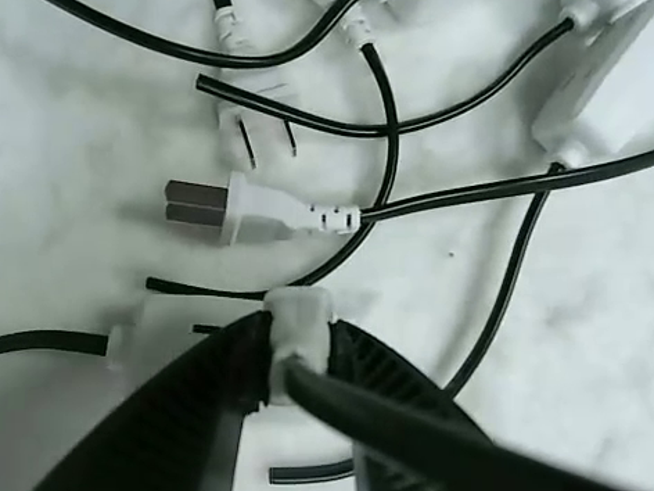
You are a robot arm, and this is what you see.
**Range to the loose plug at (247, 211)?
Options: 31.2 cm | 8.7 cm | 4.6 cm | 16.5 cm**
16.5 cm

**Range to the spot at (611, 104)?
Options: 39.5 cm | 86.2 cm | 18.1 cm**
18.1 cm

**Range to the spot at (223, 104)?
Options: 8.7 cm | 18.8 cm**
18.8 cm

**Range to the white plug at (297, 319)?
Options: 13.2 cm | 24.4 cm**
13.2 cm

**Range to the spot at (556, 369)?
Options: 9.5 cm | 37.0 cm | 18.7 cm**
18.7 cm

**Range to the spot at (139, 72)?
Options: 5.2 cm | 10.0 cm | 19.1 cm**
19.1 cm

